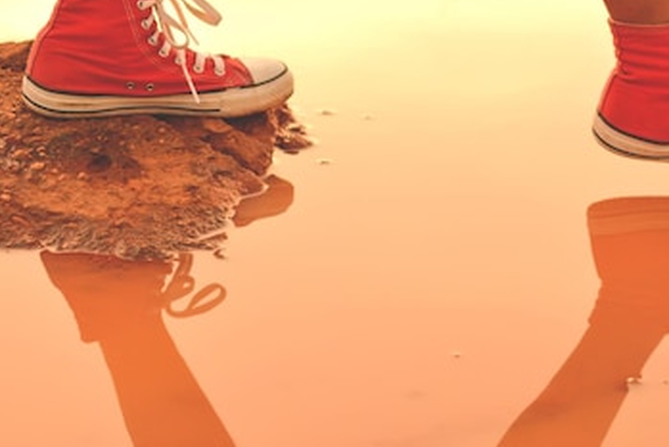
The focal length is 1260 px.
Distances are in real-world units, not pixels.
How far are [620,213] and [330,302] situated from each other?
50 centimetres

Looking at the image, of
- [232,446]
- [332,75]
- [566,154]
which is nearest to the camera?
[232,446]

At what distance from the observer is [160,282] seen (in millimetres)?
1553

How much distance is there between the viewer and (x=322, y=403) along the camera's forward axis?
1235 mm

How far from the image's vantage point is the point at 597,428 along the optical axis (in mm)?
1168

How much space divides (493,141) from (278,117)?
0.38m

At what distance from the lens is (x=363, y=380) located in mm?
1280

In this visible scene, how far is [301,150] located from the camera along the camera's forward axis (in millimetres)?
2064

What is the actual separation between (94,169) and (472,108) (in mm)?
721

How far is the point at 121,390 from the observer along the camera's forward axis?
129cm

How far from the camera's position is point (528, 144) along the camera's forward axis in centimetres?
205

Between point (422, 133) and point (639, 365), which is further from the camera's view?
point (422, 133)

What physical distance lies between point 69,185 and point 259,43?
98 cm

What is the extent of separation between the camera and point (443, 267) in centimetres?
156

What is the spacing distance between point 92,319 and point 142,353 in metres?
0.11

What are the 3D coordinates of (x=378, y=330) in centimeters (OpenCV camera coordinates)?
(5, 12, 139)

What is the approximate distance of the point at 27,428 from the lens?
3.97 ft

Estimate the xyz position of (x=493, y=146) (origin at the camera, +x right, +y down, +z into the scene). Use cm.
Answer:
(26, -12, 203)

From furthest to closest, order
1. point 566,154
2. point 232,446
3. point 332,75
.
point 332,75, point 566,154, point 232,446

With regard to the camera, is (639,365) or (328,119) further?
(328,119)

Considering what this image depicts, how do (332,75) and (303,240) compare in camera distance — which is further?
(332,75)

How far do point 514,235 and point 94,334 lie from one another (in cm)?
58

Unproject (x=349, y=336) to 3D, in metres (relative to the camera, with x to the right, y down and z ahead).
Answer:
(0.02, 0.12, 1.38)
